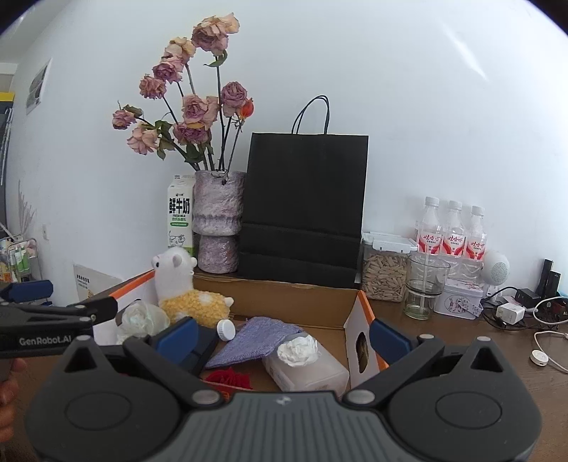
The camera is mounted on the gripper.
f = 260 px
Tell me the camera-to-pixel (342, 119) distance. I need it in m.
Close to 0.551 m.
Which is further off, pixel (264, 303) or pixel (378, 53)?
pixel (378, 53)
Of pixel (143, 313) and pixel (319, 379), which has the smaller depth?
It looks like pixel (319, 379) is nearer.
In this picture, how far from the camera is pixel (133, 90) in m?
Depth: 0.684 m.
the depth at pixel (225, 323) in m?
It's roughly 0.343 m from the lens.
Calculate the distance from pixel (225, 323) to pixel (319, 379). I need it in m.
~0.160 m
